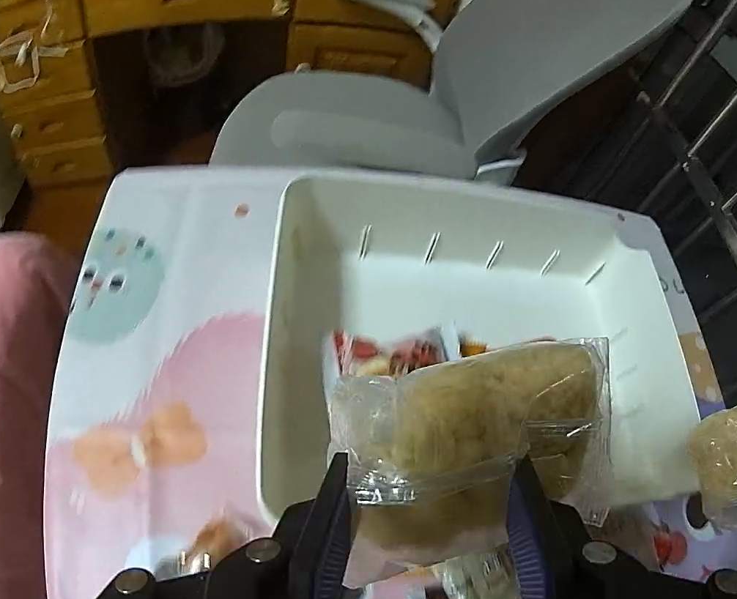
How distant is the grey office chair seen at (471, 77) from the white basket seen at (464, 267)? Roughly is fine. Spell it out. forty-three centimetres
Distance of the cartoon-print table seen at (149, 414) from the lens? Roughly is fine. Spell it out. thirty-one centimetres
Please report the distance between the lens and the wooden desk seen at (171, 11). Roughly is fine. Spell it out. seventy-eight centimetres
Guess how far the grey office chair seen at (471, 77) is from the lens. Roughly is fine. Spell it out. sixty-seven centimetres
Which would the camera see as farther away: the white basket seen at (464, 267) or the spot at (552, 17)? the spot at (552, 17)
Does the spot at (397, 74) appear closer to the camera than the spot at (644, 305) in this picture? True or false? false
